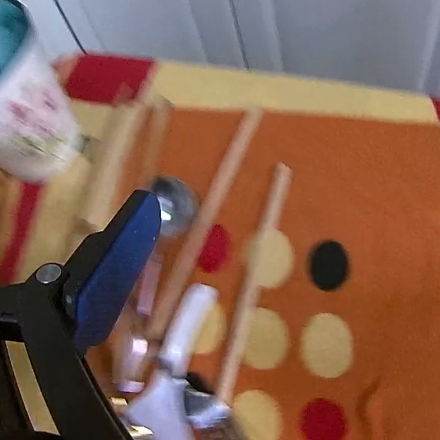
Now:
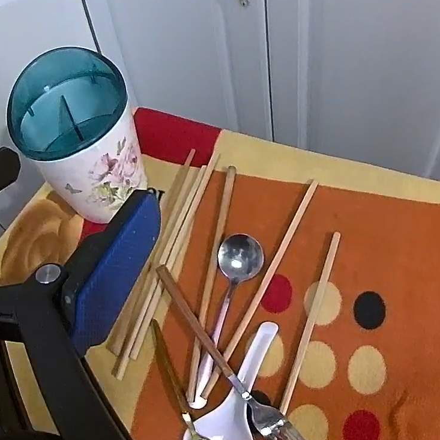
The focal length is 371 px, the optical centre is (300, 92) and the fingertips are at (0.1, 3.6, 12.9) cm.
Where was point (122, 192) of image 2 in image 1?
[47, 145]
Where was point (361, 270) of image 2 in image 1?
[316, 213]
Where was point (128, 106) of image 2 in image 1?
[39, 47]
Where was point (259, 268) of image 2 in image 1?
[191, 216]
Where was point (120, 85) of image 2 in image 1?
[26, 26]
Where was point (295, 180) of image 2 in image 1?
[235, 107]
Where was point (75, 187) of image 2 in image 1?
out of view
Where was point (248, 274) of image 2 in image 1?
[179, 225]
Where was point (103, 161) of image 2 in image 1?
[7, 108]
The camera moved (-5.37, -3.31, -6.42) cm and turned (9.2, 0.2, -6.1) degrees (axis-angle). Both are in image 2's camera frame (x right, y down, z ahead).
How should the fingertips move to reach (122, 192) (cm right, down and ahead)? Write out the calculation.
In image 1: (47, 145)
Lens distortion: too large to triangulate
Estimated depth ≈ 30.9 cm
Right of the camera ≈ -16.6 cm
Down from the camera ≈ 9.4 cm
From the fingertips = (right, down, depth) - fingertips = (-16.6, 9.4, 30.9) - (0.1, 3.6, 12.9) = (-16.7, 5.8, 18.0) cm
Would closing now pinch that exact spot? no
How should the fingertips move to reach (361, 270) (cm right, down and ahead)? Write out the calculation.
In image 1: (316, 213)
Lens distortion: too large to triangulate
Estimated depth ≈ 29.3 cm
Right of the camera ≈ 5.3 cm
Down from the camera ≈ 15.4 cm
From the fingertips = (right, down, depth) - fingertips = (5.3, 15.4, 29.3) - (0.1, 3.6, 12.9) = (5.2, 11.8, 16.4) cm
Would closing now pinch that exact spot? no
